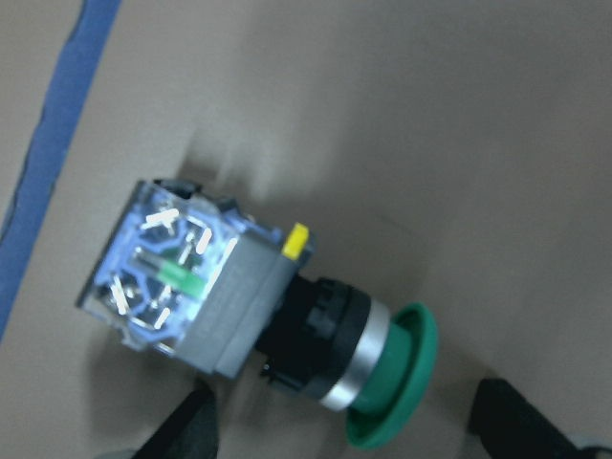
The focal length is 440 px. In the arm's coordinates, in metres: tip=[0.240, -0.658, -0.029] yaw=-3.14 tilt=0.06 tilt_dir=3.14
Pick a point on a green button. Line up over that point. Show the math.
Green button: at (287, 324)
Spot straight below the gripper: (343, 390)
Error right in the picture ≈ -0.019 m
Error up in the picture ≈ 0.043 m
Picture right, in the arm's axes = (cos(yaw), sin(yaw)) = (cos(-3.14), sin(-3.14)) = (-1.000, -0.002)
Picture up, in the arm's axes = (-sin(yaw), cos(yaw)) = (0.002, -1.000)
Move = error right × picture right + error up × picture up = -0.019 × (-1.000, -0.002) + 0.043 × (0.002, -1.000) = (0.019, -0.043) m
Target = tip + move = (0.240, -0.658) + (0.019, -0.043) = (0.259, -0.701) m
Distance to move = √(0.019² + (-0.043)²) = 0.047 m
Lined up to begin with (within 0.02 m)? 0.047 ≥ 0.02, so no
